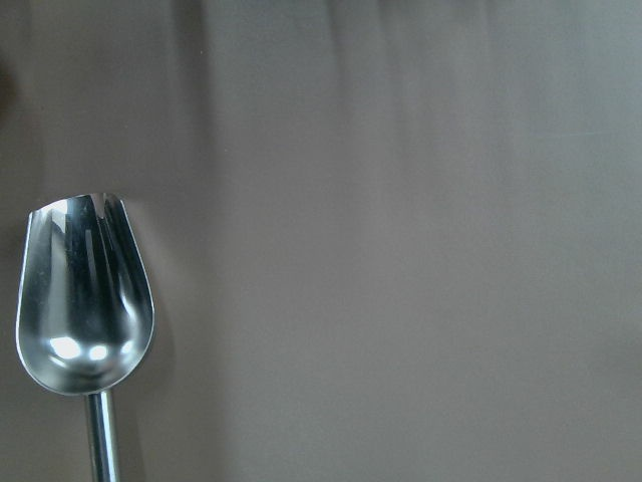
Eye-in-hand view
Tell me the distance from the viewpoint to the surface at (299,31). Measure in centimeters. 37.4 cm, roughly.
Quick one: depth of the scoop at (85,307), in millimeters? 342 mm.
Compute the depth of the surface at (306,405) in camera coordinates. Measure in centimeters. 37.4 cm or so.
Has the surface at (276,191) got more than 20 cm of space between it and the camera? Yep
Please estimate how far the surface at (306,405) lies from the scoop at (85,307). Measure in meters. About 0.185 m.
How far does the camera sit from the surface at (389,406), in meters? Somewhere near 0.377 m.
